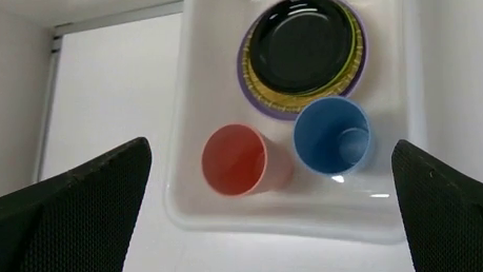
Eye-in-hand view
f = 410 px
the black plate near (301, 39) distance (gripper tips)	446 mm
